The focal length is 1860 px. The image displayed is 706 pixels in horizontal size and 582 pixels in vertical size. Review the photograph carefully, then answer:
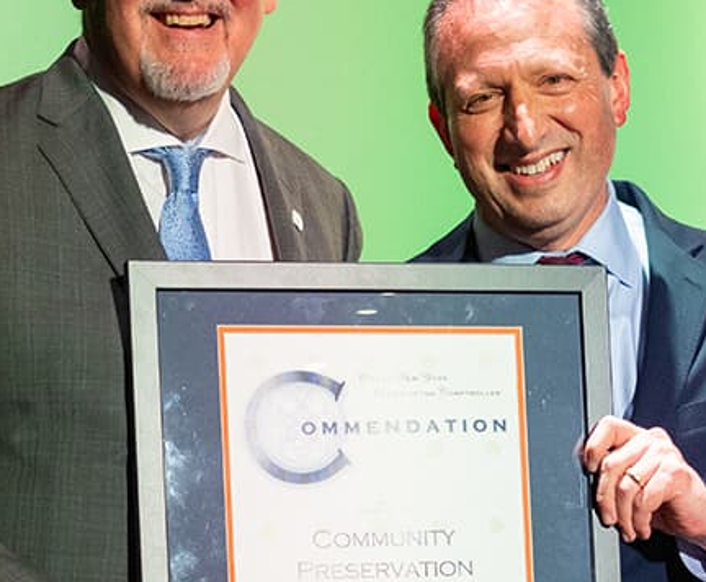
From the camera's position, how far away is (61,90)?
2096 mm

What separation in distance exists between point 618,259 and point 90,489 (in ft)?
2.29

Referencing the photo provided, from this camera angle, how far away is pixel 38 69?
9.12 feet

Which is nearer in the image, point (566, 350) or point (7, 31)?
point (566, 350)

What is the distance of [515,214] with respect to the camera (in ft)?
7.27

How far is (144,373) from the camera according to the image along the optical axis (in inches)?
73.9

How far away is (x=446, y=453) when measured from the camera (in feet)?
6.43

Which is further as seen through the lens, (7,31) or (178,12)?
(7,31)

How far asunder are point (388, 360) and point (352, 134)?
1.00 m

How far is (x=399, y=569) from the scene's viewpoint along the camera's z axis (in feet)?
6.32

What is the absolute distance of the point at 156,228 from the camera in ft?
6.73

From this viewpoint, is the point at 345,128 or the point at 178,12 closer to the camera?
the point at 178,12

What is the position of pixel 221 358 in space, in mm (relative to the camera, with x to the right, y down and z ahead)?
(-135, 70, 1906)

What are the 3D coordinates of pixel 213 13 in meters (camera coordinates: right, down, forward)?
(-0.16, -0.31, 2.11)

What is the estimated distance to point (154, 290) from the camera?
1892mm

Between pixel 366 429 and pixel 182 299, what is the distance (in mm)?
237

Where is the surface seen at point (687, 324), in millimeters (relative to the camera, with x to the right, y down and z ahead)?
(386, 39, 2163)

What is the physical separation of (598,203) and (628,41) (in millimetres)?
867

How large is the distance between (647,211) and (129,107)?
636 mm

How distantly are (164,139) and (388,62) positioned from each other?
32.6 inches

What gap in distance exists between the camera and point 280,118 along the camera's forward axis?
113 inches
